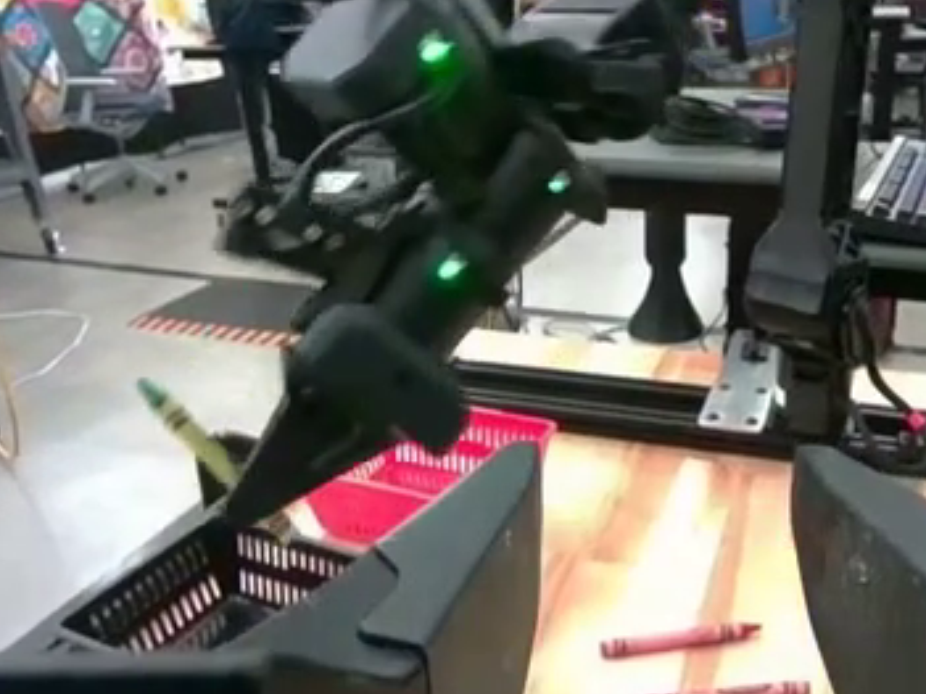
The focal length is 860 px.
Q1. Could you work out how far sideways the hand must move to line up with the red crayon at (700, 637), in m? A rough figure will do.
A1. I'd say 0.05 metres to the right.

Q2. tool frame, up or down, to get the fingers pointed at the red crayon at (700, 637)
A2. It's down.

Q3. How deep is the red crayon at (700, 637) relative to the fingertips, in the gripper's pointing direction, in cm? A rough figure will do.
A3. Close to 29 centimetres.

